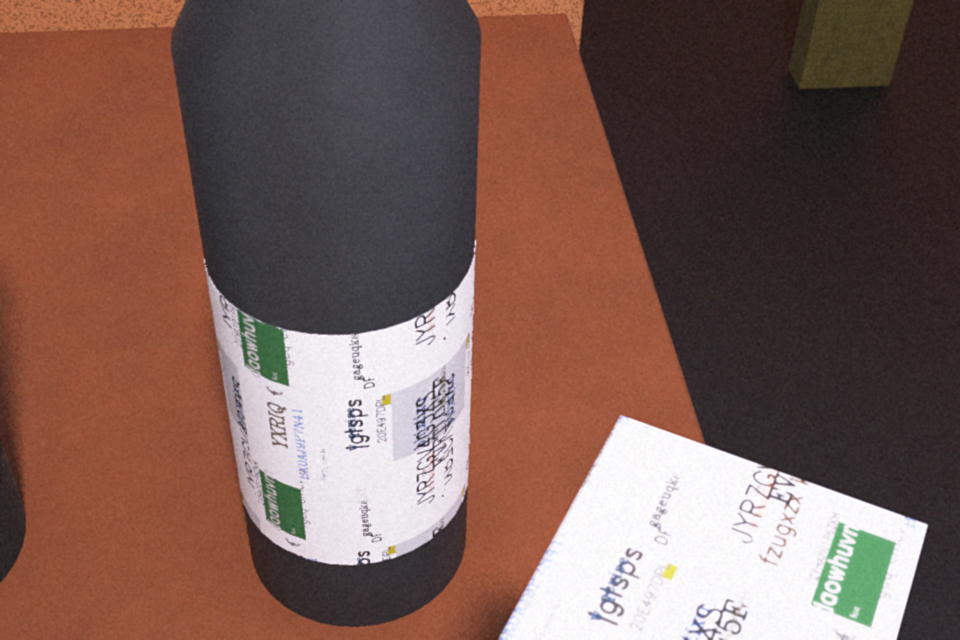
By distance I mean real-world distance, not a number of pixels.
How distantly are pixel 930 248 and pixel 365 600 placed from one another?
135.3cm

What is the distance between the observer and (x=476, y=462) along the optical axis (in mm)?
551

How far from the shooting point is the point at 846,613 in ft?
0.769

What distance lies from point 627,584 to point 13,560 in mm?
344

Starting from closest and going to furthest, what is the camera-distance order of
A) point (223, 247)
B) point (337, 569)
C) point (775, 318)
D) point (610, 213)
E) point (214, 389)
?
point (223, 247)
point (337, 569)
point (214, 389)
point (610, 213)
point (775, 318)

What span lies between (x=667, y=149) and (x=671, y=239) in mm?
202

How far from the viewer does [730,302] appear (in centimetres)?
157.0

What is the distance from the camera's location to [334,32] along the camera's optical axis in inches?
12.80

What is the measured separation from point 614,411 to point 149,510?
0.207 metres

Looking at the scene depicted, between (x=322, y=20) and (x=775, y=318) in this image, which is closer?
(x=322, y=20)

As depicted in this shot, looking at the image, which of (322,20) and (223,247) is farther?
(223,247)

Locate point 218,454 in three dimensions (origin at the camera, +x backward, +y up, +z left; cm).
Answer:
(-55.0, -5.8, 11.3)

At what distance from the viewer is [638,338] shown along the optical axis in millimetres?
611

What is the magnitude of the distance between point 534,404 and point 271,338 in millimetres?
210

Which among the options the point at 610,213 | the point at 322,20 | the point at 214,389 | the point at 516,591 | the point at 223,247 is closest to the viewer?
the point at 322,20

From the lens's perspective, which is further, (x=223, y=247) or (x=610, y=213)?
(x=610, y=213)

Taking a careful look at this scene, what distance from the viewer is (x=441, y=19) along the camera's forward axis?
0.342 meters

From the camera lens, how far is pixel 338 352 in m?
0.388

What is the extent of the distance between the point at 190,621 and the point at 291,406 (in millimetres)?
130

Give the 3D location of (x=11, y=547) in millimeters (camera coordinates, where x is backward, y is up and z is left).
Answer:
(-501, -90, 185)

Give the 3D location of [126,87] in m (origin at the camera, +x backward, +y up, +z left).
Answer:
(-0.758, 0.139, 0.211)

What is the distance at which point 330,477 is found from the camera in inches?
16.86

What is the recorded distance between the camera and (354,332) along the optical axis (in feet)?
1.257
